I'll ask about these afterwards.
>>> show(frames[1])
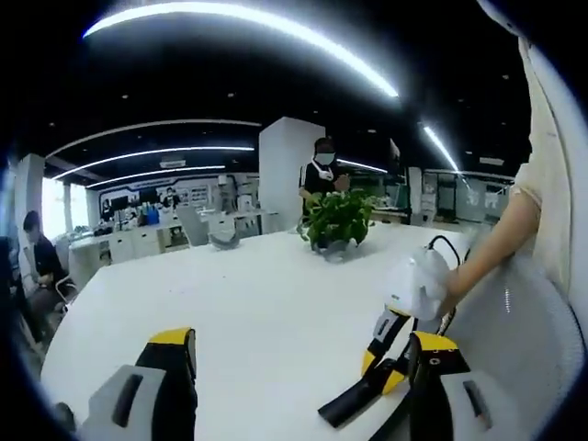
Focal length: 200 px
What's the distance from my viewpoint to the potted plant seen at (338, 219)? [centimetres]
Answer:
82 centimetres
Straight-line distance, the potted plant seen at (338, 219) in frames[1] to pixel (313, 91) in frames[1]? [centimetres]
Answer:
263 centimetres
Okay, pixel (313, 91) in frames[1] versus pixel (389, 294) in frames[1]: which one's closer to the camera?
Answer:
Pixel (389, 294) in frames[1]
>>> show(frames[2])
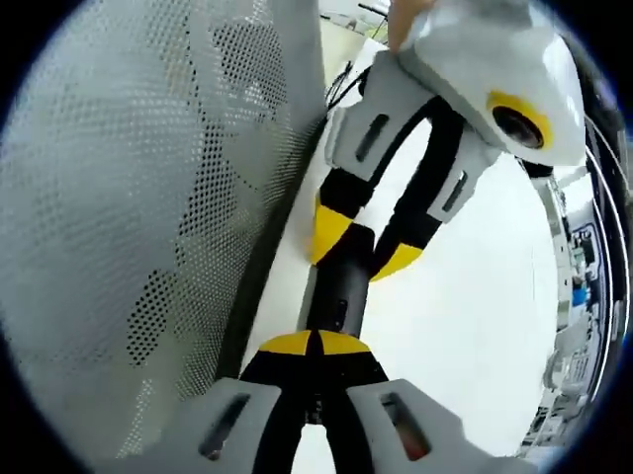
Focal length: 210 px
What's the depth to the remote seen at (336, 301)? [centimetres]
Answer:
13 centimetres
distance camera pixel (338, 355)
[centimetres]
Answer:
8 centimetres
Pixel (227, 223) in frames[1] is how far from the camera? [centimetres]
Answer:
256 centimetres
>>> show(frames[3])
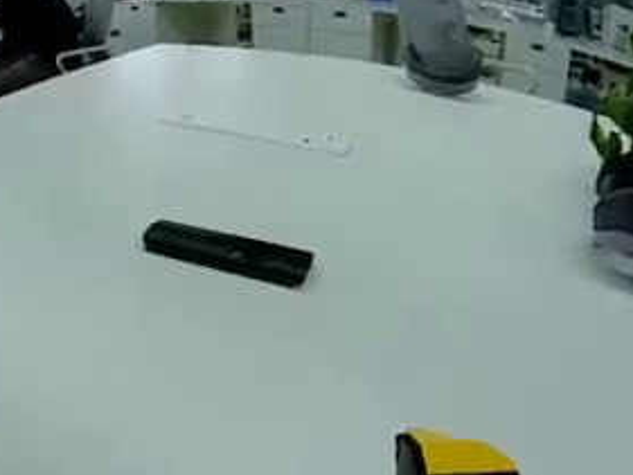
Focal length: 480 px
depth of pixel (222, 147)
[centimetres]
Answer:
62 centimetres
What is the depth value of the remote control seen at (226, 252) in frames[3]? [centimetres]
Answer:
40 centimetres
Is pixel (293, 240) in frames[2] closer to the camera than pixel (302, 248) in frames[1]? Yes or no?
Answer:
Yes
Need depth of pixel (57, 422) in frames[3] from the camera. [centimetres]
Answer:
24 centimetres
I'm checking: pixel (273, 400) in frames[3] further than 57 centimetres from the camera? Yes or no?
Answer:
No
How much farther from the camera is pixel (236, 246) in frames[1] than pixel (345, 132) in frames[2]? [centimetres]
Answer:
93 centimetres
